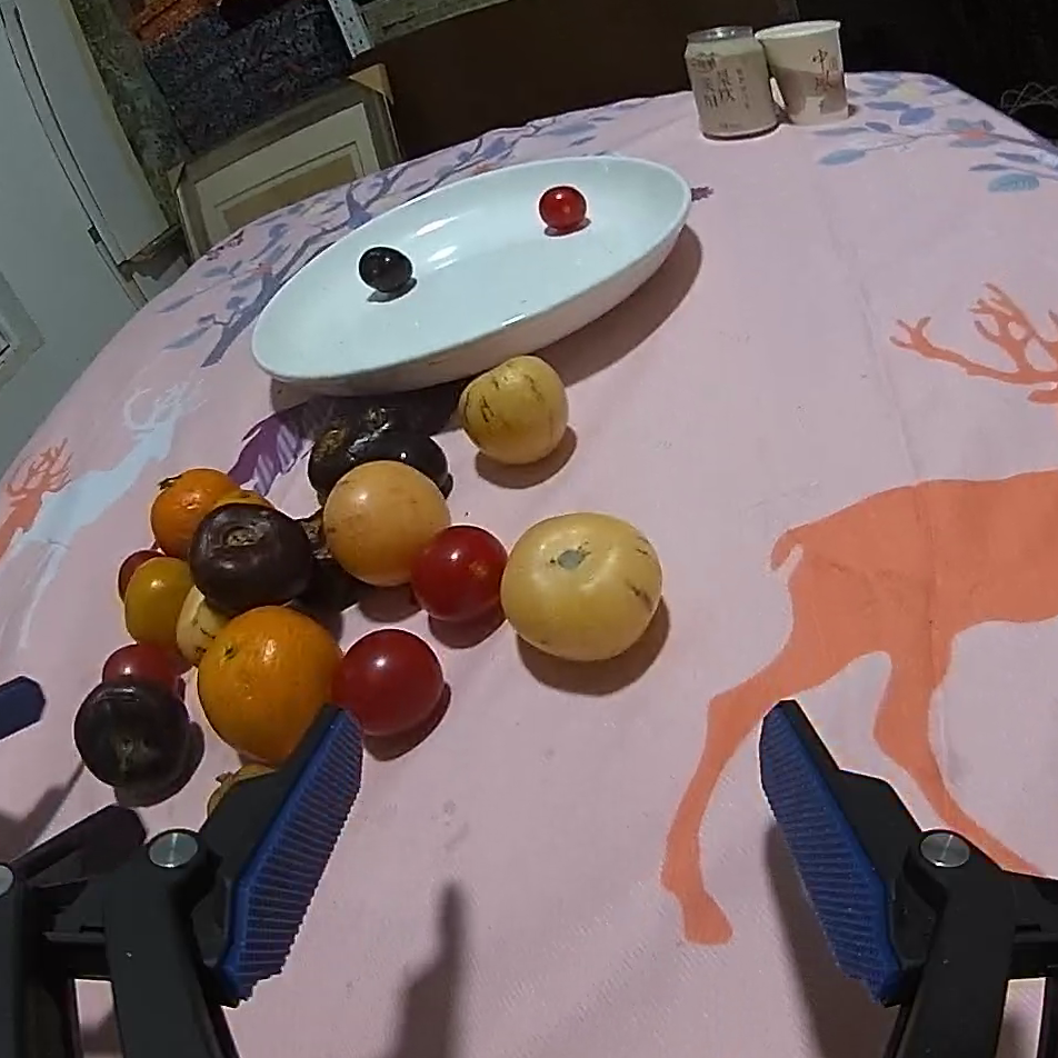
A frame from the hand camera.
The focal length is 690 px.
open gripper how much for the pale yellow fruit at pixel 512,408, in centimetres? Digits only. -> 3.7
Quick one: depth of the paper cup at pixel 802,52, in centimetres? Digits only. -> 41.1
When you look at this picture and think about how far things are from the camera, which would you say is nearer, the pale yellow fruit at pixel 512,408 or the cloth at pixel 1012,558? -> cloth
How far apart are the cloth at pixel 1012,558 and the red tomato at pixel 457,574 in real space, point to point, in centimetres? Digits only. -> 16.4
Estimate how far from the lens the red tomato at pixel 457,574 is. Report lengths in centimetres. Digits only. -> 19.8
